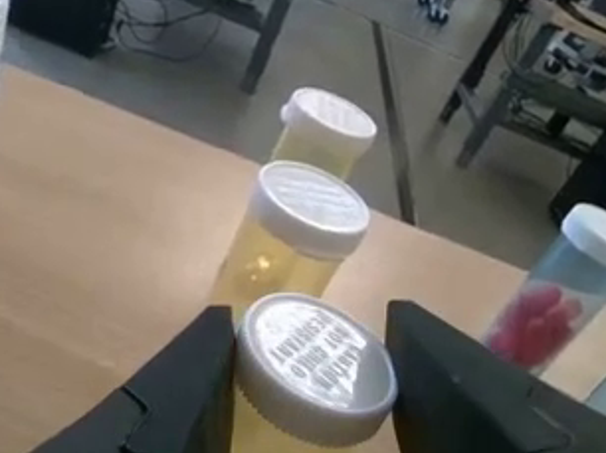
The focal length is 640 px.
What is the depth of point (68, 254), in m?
0.193
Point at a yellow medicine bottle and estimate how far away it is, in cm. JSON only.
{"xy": [331, 129], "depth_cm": 17.5}
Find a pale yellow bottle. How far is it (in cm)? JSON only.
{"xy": [302, 232], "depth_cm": 13.1}
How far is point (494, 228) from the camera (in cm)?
267.3
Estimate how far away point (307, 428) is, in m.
0.090
